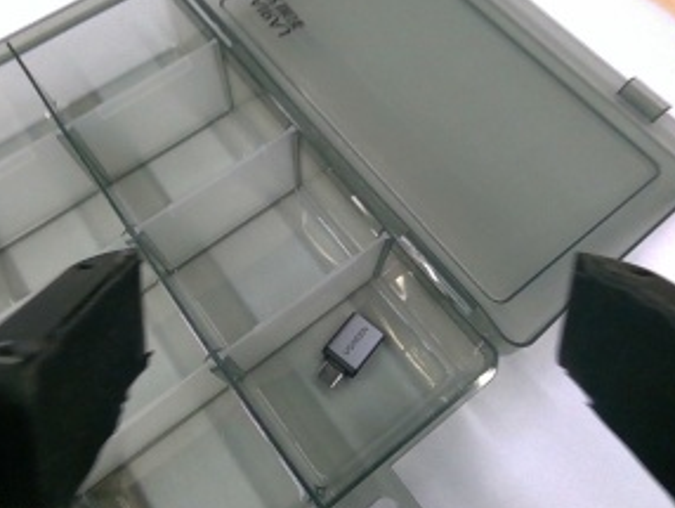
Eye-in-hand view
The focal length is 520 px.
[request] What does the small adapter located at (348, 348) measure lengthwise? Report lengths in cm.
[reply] Looks like 2.6 centimetres.
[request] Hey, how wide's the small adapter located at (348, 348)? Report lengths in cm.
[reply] Looks like 1.3 centimetres.
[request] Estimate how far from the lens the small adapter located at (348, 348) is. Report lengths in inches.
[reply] That's 7.0 inches.
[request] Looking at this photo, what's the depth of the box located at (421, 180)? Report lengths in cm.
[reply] About 20.8 centimetres.
